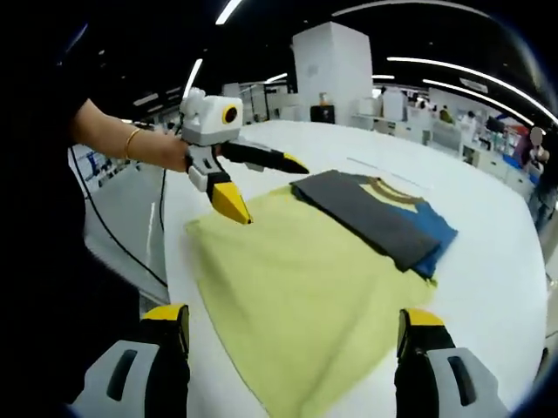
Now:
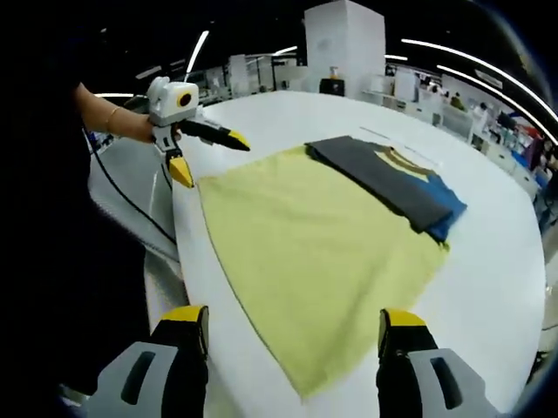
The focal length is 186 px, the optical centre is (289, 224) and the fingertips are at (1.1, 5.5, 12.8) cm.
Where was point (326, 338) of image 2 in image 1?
[307, 382]
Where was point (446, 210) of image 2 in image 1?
[434, 242]
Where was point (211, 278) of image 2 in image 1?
[199, 324]
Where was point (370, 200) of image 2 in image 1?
[354, 241]
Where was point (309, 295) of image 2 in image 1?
[290, 344]
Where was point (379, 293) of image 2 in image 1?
[360, 340]
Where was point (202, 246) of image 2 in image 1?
[190, 292]
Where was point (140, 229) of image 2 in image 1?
[134, 276]
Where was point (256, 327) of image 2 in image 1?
[241, 373]
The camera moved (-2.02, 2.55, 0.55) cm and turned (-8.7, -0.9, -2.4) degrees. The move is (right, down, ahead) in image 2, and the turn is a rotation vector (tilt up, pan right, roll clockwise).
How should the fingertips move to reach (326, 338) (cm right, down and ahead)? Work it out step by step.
Match in image 1: (307, 382)
Lens distortion: too large to triangulate
Depth ≈ 13.2 cm
Right of the camera ≈ 3.1 cm
Down from the camera ≈ 9.6 cm
Offset = (right, down, depth) − fingertips = (3.1, 9.6, 13.2) − (1.1, 5.5, 12.8) = (2.0, 4.1, 0.4) cm
Between the fingers? no
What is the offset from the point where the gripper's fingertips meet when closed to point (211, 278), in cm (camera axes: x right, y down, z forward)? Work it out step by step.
Match in image 1: (199, 324)
Lens distortion: too large to triangulate
Depth ≈ 18.4 cm
Right of the camera ≈ -8.6 cm
Down from the camera ≈ 5.9 cm
Offset = (right, down, depth) − fingertips = (-8.6, 5.9, 18.4) − (1.1, 5.5, 12.8) = (-9.7, 0.4, 5.6) cm
Between the fingers? no
